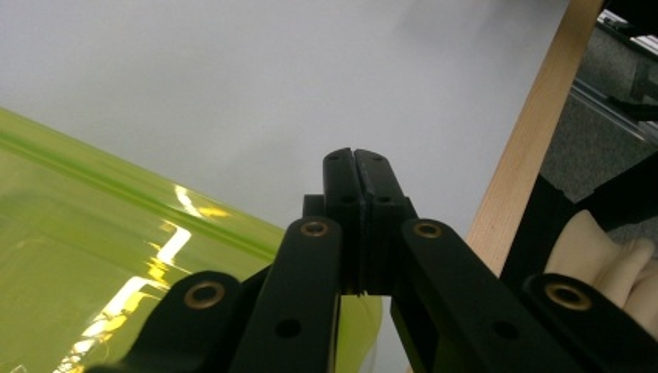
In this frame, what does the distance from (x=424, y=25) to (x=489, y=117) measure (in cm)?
7.0

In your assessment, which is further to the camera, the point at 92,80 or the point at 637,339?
the point at 92,80

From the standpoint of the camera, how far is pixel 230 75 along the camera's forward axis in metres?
0.17

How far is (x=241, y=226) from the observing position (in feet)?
0.46

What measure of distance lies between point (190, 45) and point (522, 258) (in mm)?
308

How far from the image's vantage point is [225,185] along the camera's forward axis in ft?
0.48

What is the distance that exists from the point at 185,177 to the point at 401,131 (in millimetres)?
107

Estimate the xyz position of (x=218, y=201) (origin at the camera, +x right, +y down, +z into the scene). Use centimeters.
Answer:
(-4.8, 0.6, 14.5)

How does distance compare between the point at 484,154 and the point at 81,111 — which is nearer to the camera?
the point at 81,111

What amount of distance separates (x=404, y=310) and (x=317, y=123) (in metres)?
0.11

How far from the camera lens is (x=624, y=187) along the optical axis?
417mm

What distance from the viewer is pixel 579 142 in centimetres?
106.1

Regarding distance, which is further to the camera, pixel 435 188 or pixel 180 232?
pixel 435 188

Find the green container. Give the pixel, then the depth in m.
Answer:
[93,255], 0.128 m

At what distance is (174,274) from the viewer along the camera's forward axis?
0.12 metres

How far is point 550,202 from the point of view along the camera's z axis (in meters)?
0.33

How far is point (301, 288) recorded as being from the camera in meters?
0.06

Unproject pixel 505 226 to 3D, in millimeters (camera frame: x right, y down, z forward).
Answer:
(92, 21, 175)
